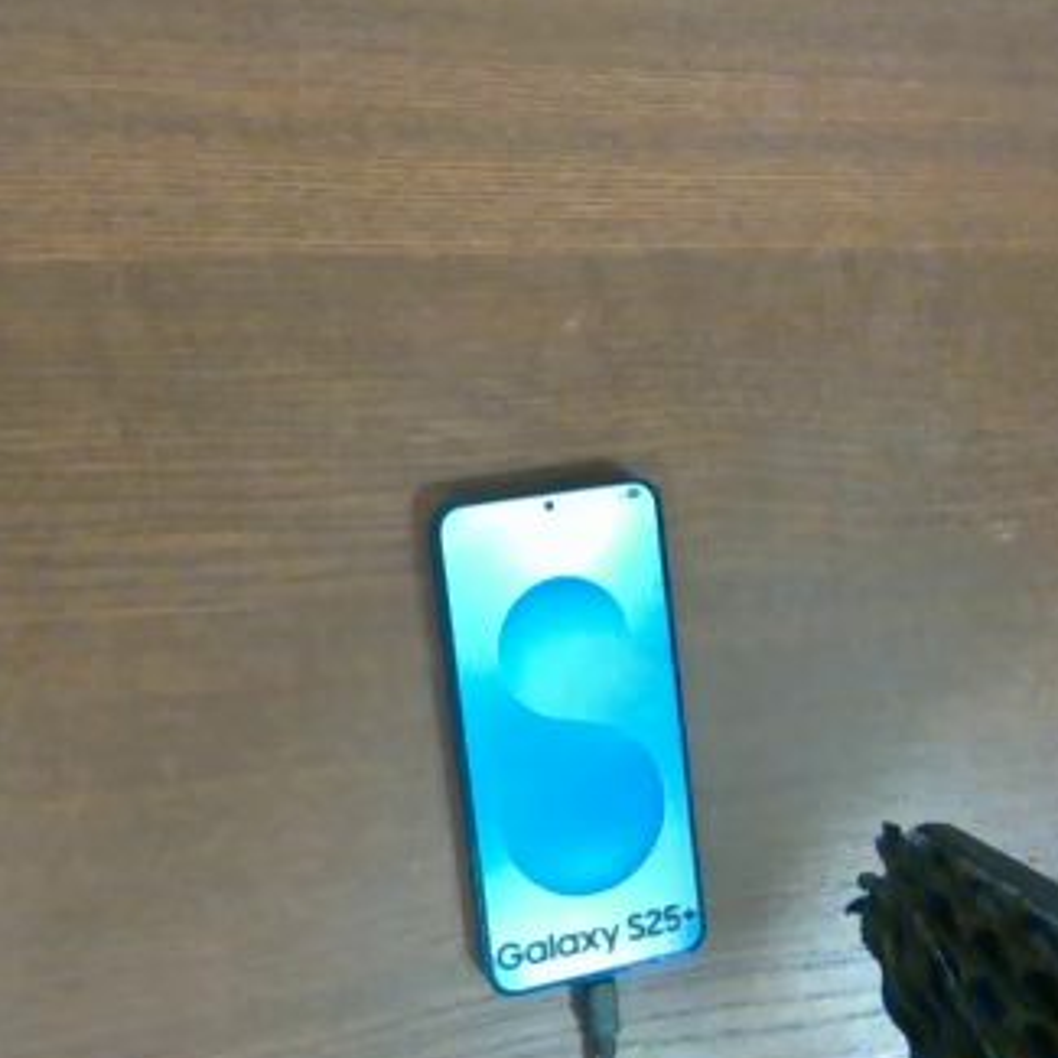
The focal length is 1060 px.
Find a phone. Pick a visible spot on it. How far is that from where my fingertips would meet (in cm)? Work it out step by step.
Where the fingertips would meet: pixel (395, 870), depth ~ 9.5 cm
Phone: pixel (551, 564), depth ~ 32.9 cm
Forward = object depth - fingertip depth = 32.9 - 9.5 = 23.4 cm
Right of the fingertips ~ 4.6 cm
Down from the fingertips ~ -1.3 cm
Distance = sqrt(forward**2 + right**2 + down**2) = sqrt(23.4**2 + 4.6**2 + (-1.3)**2) = 23.9 cm
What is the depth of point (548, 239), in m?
0.342
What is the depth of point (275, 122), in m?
0.320
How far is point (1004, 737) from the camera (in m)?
0.385
